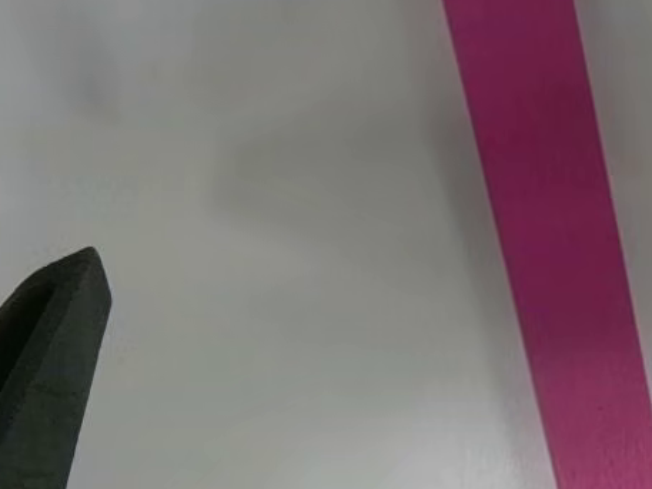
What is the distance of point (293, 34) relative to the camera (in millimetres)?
138

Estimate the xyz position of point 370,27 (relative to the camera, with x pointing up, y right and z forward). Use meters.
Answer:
(0.031, 0.007, 0.137)

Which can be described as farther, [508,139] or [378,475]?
[378,475]

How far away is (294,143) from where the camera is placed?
14.2 centimetres

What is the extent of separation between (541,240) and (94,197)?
0.226 ft

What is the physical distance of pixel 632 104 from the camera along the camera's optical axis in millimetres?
138

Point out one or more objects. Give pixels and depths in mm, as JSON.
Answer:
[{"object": "pink bar", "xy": [548, 196], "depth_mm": 136}]

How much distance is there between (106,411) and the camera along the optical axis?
157 mm

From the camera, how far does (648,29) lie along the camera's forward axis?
13.5 cm

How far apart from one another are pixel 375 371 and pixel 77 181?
0.183 feet

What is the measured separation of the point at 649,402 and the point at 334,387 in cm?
5.2

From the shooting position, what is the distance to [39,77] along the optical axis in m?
0.14

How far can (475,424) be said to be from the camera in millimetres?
154

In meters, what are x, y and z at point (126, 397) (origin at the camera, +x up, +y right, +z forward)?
(-0.026, -0.033, 0.156)

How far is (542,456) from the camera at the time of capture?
0.15 metres
